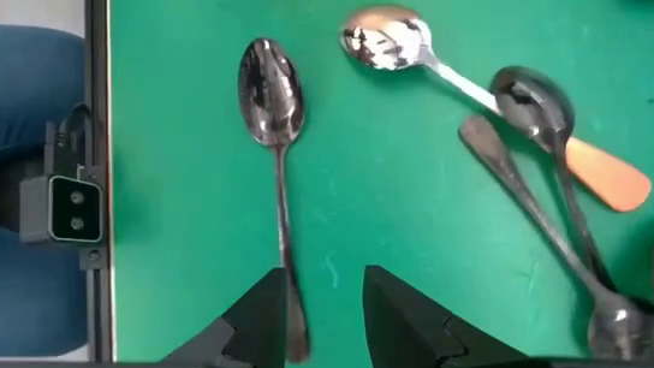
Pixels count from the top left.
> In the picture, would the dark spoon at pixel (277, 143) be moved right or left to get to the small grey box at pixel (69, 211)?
left
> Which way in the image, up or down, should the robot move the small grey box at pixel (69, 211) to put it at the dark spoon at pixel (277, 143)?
up
